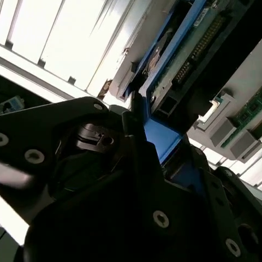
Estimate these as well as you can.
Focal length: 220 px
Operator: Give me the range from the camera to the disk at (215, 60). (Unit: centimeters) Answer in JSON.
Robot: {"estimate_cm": 11.2}
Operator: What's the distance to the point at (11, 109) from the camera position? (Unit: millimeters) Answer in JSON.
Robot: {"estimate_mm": 1194}
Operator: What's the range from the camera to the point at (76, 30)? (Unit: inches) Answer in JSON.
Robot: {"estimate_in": 9.3}
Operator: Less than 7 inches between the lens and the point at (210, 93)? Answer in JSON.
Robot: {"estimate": true}
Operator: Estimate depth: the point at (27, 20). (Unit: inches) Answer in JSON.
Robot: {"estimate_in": 9.2}
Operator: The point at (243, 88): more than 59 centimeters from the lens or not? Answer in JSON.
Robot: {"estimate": false}
